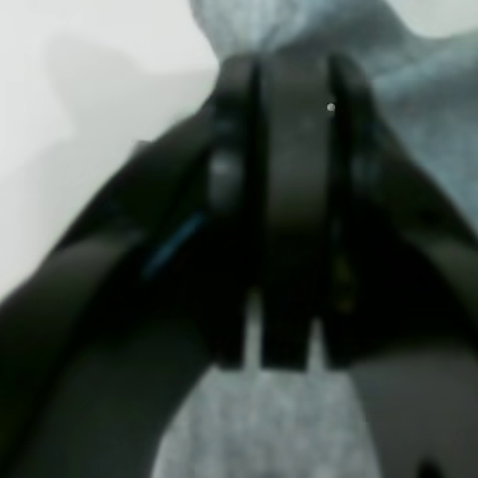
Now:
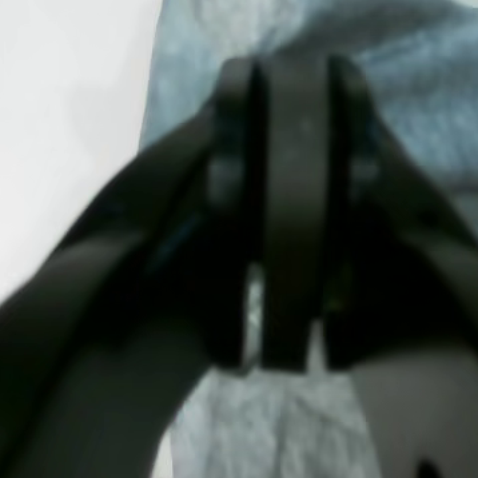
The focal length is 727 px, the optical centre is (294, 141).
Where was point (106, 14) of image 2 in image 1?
hidden
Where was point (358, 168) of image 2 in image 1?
on the gripper
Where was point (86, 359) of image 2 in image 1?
on the gripper
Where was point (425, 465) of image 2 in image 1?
on the gripper
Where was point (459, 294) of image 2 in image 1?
on the gripper
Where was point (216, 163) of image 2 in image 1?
on the gripper
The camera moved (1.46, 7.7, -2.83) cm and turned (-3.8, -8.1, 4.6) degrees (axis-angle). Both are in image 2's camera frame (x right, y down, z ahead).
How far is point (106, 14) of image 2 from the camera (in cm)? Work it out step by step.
Match in image 1: hidden, so can't triangulate
Depth ≈ 21.2 cm
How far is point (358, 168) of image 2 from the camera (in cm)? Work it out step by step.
Match in image 1: it moves with the camera, so can't triangulate
Depth ≈ 9.5 cm
